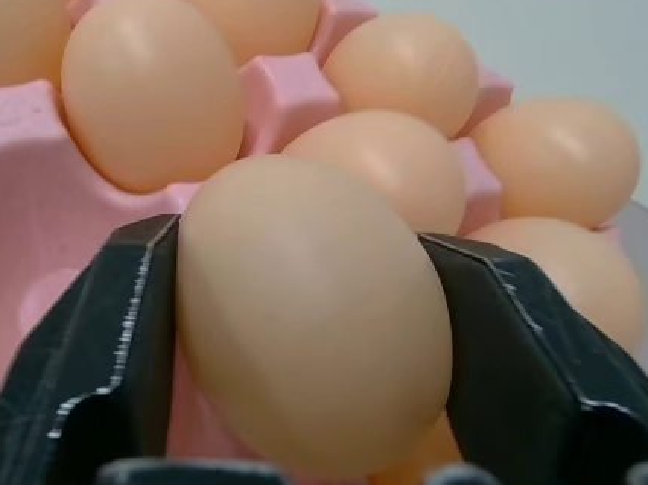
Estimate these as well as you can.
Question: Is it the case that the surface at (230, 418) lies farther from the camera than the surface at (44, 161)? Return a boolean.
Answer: false

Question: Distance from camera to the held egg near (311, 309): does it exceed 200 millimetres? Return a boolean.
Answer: false

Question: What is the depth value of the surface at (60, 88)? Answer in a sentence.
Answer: Looking through the camera, the surface at (60, 88) is about 123 millimetres away.

